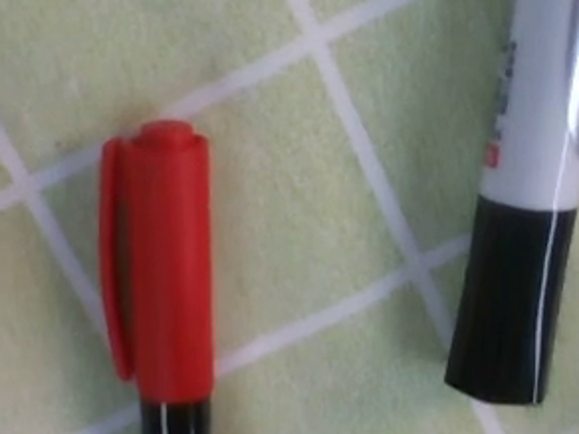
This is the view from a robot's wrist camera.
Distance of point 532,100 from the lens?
17.1 cm
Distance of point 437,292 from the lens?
18.9 cm
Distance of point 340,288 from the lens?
18.7 cm
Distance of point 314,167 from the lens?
18.1 cm
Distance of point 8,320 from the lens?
17.9 cm
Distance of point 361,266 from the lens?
18.6 cm
